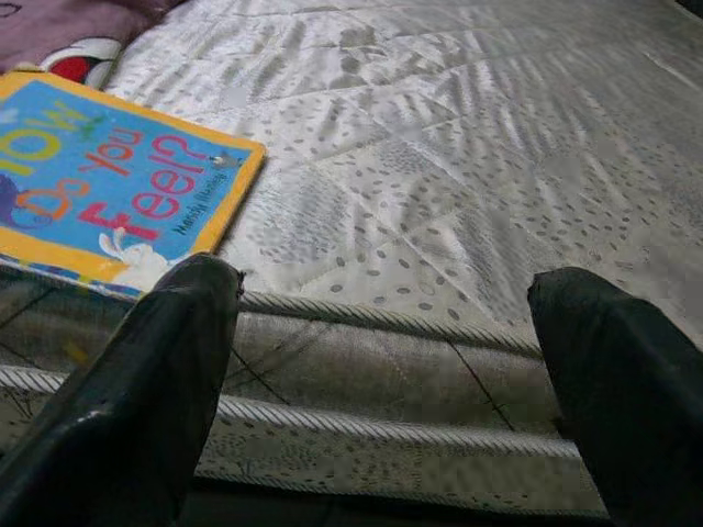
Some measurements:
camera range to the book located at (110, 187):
10.4 inches.
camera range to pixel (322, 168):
13.6 inches.
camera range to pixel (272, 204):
12.0 inches.
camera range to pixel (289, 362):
9.8 inches.
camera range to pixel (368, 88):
18.2 inches.
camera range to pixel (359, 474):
12.8 inches.
